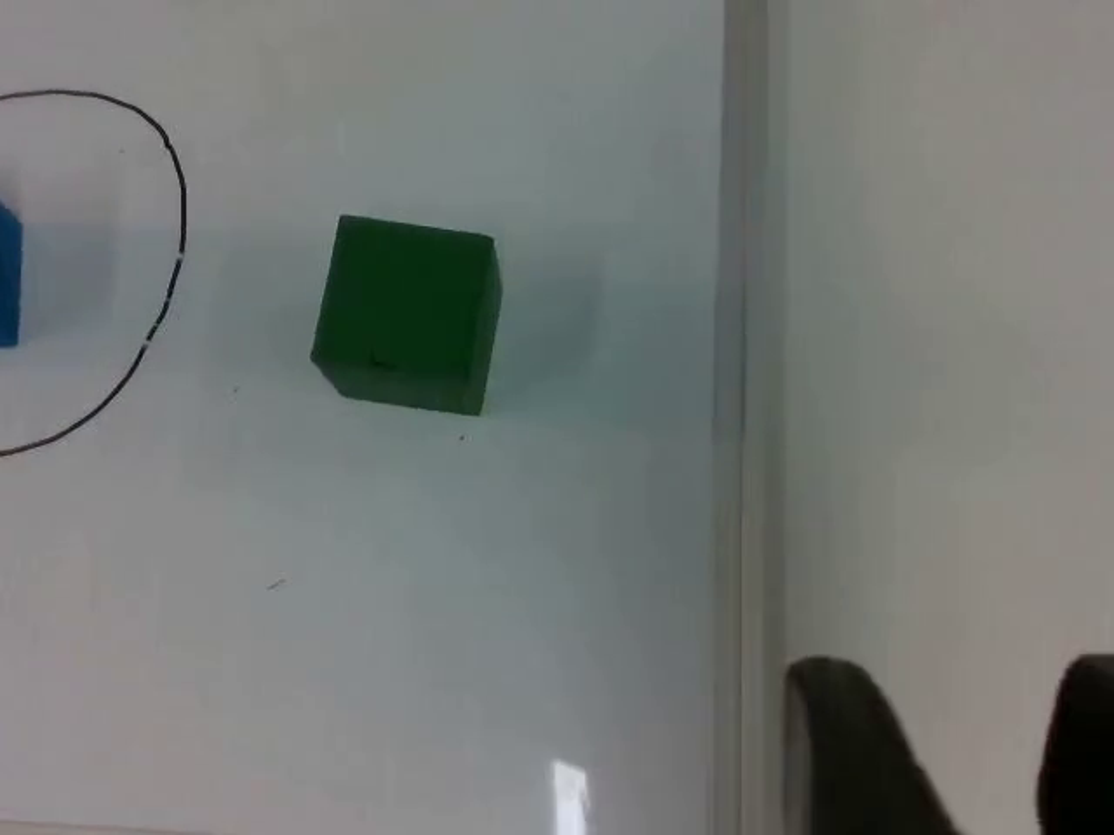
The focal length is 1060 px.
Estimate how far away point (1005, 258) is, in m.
0.378
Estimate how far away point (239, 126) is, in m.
0.399
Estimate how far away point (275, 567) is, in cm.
35.6
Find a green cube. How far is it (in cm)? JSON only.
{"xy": [408, 320], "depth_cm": 32.3}
